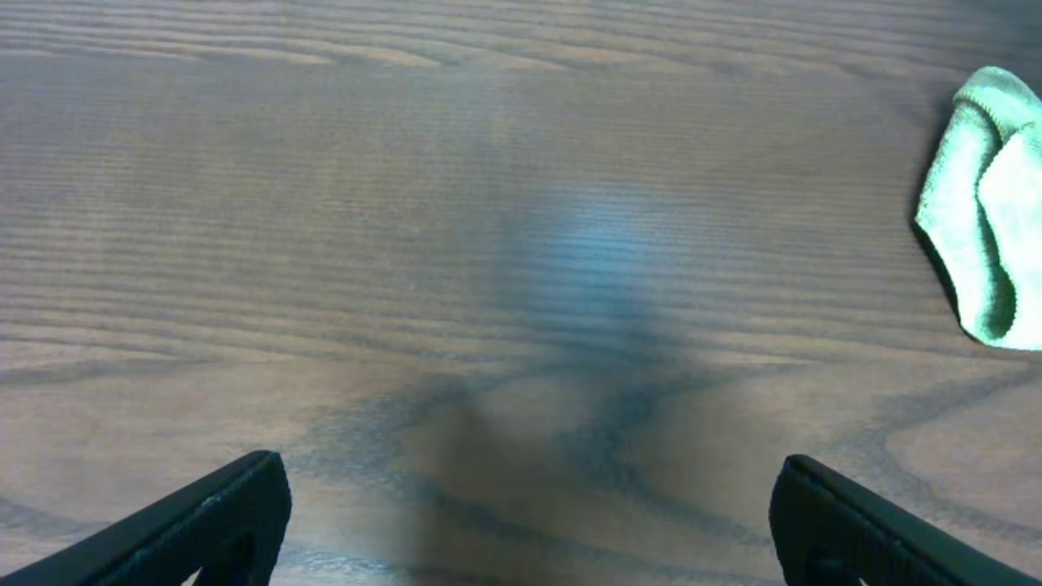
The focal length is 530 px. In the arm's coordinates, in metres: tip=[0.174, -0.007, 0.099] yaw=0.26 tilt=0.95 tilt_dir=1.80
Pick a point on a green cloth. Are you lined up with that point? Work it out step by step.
Green cloth: pixel (979, 218)
Spot straight below the gripper: (509, 531)
Offset right in the picture ≈ 0.231 m
Offset up in the picture ≈ 0.142 m
Picture right, in the arm's axes = (cos(yaw), sin(yaw)) = (cos(0.26), sin(0.26)) = (0.966, 0.257)
Picture up, in the arm's axes = (-sin(yaw), cos(yaw)) = (-0.257, 0.966)
Move = offset right * picture right + offset up * picture up = 0.231 * (0.966, 0.257) + 0.142 * (-0.257, 0.966) = (0.187, 0.197) m
Goal = tip + move = (0.174, -0.007) + (0.187, 0.197) = (0.361, 0.190) m
Length of the move = sqrt(0.187^2 + 0.197^2) = 0.272 m
Lined up (within 0.02 m)? 0.272 >= 0.02, so no
